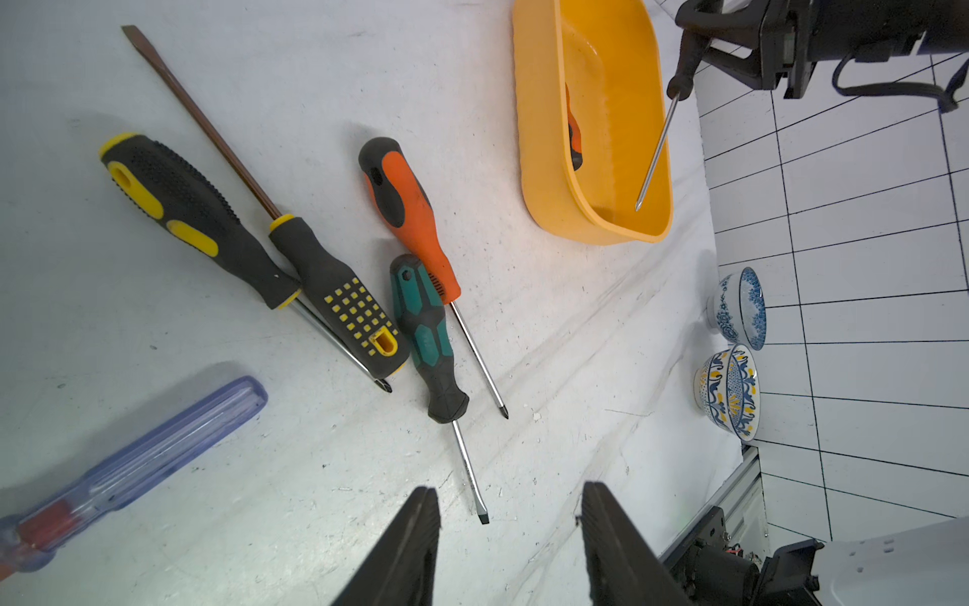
If the screen darkens row by row starting at the top, which of the orange-black screwdriver at [409, 210] or the green-black screwdriver at [425, 336] goes dark first?
=> The orange-black screwdriver.
After rotating the image 180 degrees, would the green-black screwdriver at [425, 336] be shown lower than the orange-black screwdriver at [409, 210]?
=> No.
